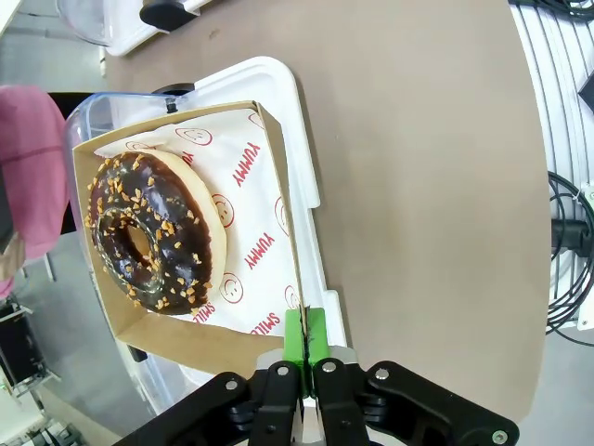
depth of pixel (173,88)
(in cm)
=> The camera is 35.4 cm from pixel (173,88).
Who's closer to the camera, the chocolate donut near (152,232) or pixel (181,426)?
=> That would be pixel (181,426).
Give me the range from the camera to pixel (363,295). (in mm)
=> I'd estimate 390 mm.
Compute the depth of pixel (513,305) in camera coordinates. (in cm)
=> Close to 32.2 cm.
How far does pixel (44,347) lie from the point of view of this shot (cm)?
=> About 299.9 cm from the camera.
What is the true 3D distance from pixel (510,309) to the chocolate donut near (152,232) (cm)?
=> That's roughly 37.3 cm.
